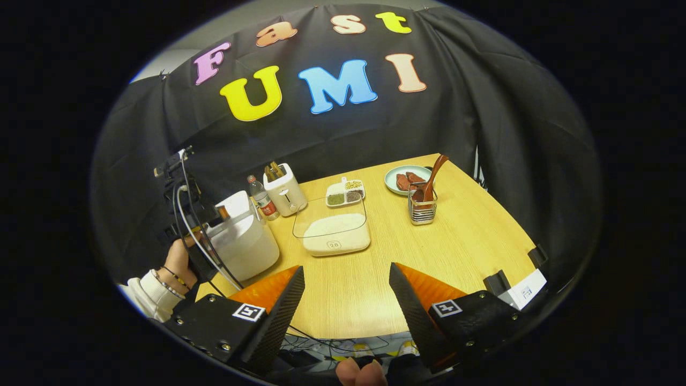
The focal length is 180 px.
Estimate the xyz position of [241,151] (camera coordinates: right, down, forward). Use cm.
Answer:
(-54.0, -27.2, 76.4)

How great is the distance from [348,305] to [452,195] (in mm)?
508

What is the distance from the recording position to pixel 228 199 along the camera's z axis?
1.761 ft

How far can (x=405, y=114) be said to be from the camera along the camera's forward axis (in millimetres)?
775

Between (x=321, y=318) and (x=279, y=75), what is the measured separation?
105.0cm

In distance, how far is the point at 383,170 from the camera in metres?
0.780

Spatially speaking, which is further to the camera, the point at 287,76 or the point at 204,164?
the point at 204,164

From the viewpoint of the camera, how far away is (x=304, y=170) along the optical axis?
90.6cm

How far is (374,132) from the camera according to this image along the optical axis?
834 mm

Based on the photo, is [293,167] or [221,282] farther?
[293,167]

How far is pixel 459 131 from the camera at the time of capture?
0.732 meters

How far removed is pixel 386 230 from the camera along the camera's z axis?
48.9 cm

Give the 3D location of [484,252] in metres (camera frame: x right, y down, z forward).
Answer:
(0.361, 0.163, 0.310)

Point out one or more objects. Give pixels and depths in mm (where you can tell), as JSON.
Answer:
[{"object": "single wire chopstick holder", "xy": [423, 209]}, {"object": "table", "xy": [461, 252], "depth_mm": 342}]

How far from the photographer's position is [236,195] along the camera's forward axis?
21.57 inches

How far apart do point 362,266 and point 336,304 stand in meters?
0.132

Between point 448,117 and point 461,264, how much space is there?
2.754 feet

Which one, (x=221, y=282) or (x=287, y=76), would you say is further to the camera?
(x=287, y=76)
